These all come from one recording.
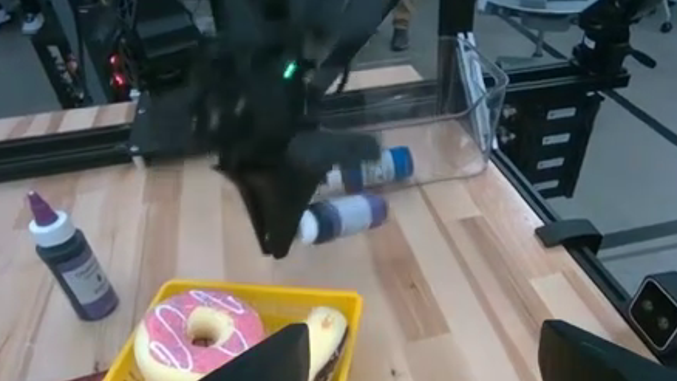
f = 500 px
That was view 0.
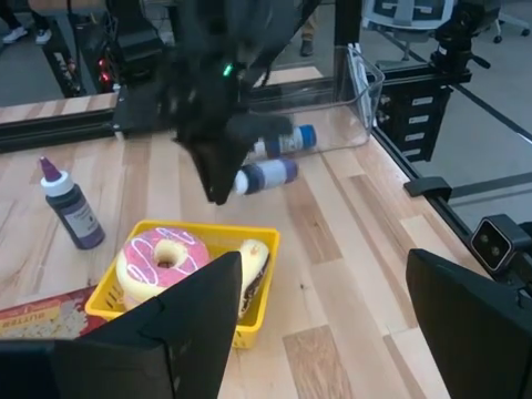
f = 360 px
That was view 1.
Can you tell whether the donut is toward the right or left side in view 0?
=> left
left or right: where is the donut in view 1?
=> left
